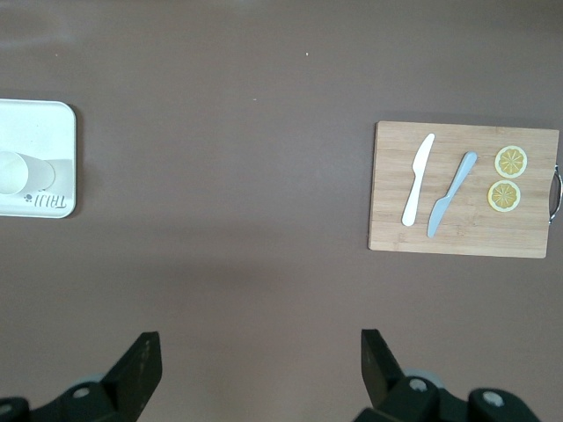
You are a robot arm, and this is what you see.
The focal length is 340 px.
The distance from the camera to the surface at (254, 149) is 25.1 in.
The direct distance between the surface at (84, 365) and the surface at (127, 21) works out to 26.6 in.
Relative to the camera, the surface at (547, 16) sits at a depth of 23.8 in.
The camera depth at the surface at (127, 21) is 24.7 in.
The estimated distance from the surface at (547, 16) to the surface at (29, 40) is 37.4 in.
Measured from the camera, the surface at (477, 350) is 25.7 in away.
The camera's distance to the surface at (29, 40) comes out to 25.0 in.
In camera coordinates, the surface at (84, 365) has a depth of 26.7 in.
